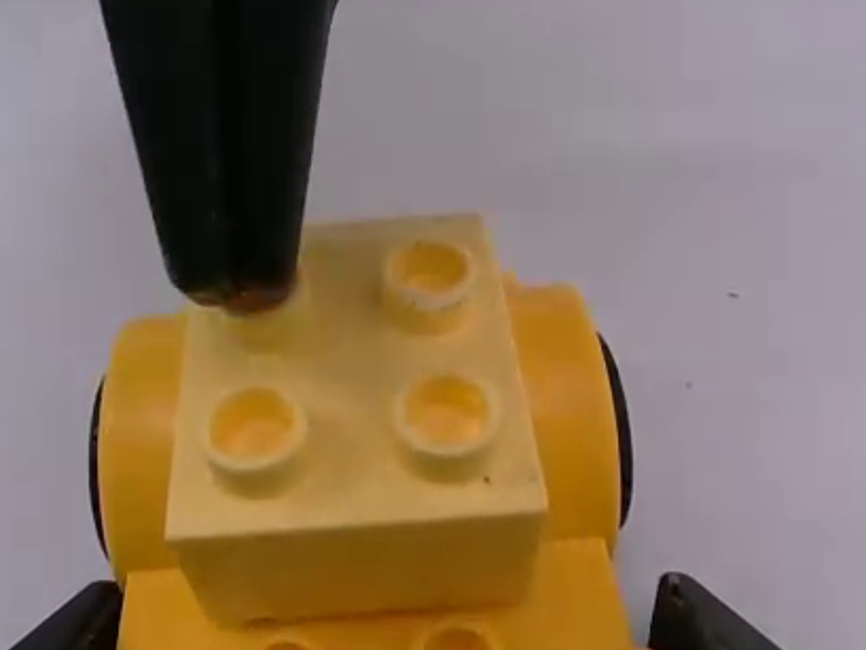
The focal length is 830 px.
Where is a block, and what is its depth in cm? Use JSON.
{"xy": [356, 551], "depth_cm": 7.5}
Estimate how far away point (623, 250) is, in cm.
15.1
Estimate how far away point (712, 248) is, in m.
0.15
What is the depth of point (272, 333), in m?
0.08
